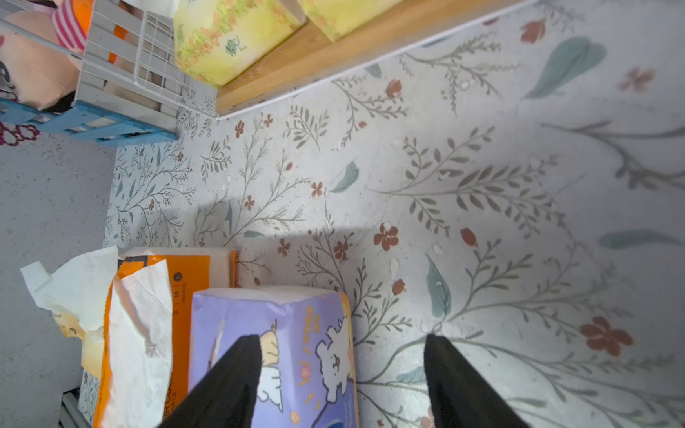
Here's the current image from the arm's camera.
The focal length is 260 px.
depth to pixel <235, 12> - 194 millimetres.
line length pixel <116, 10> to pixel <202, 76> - 172 millimetres.
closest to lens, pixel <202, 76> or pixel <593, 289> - Pixel <593, 289>.
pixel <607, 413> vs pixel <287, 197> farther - Pixel <287, 197>.
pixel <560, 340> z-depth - 120 millimetres.
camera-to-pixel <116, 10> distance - 303 millimetres.
